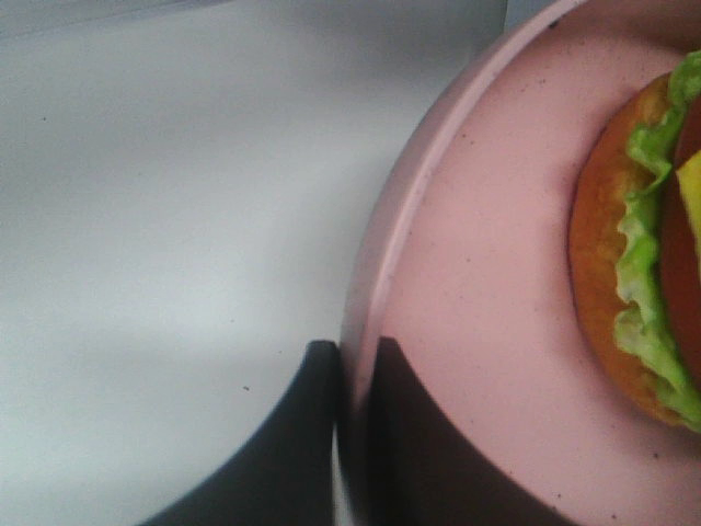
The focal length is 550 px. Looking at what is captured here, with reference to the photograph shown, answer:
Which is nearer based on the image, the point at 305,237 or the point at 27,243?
the point at 27,243

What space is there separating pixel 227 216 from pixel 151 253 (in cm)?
3.3

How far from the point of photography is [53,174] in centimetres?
20.2

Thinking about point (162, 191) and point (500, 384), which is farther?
point (162, 191)

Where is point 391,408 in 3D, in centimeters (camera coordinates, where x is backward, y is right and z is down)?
(-9.0, 0.7, 2.7)

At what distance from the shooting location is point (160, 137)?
218 millimetres

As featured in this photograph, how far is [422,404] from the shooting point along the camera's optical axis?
90 millimetres

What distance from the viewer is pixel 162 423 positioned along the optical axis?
0.727ft

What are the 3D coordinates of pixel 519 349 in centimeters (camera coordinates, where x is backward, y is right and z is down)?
(-13.1, 4.0, 2.5)

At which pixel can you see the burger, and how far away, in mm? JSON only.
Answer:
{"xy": [635, 274], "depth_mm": 124}

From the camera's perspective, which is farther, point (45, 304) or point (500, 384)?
point (45, 304)

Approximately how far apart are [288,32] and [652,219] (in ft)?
0.562

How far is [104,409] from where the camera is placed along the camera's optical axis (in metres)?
0.212

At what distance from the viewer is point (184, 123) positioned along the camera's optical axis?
0.222 metres

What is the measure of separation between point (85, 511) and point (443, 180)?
0.189 m

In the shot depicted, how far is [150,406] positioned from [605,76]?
196 millimetres

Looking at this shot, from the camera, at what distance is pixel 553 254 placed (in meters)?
0.137

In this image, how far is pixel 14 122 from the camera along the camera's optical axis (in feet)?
0.644
